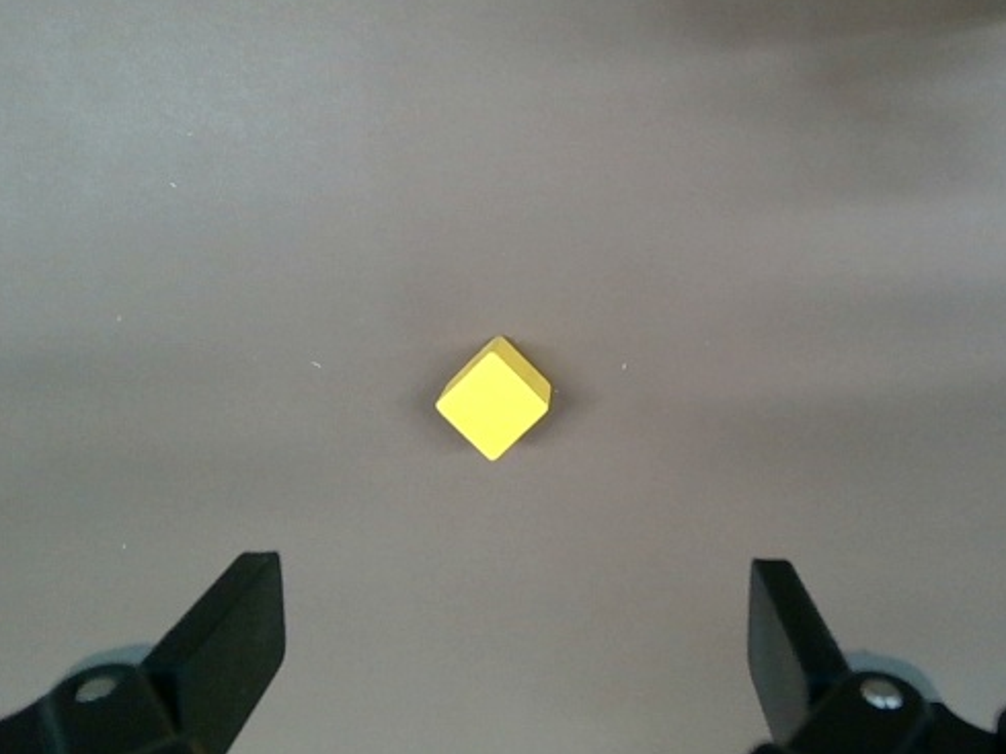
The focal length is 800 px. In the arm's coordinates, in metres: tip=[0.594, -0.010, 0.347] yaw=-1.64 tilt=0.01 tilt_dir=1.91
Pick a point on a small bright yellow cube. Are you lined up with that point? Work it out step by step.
Small bright yellow cube: pixel (499, 393)
Where the gripper would land: (561, 315)
Offset right in the picture ≈ -0.035 m
Offset up in the picture ≈ -0.035 m
Picture right, in the arm's axes = (cos(yaw), sin(yaw)) = (cos(-1.64), sin(-1.64)) = (-0.069, -0.998)
Picture up, in the arm's axes = (-sin(yaw), cos(yaw)) = (0.998, -0.069)
Move = offset right · picture right + offset up · picture up = -0.035 · (-0.069, -0.998) + (-0.035) · (0.998, -0.069) = (-0.033, 0.037) m
Goal = tip + move = (0.594, -0.010) + (-0.033, 0.037) = (0.561, 0.027) m
Distance to move = √((-0.033)² + 0.037²) = 0.050 m
Lined up (within 0.02 m)? 0.050 ≥ 0.02, so no
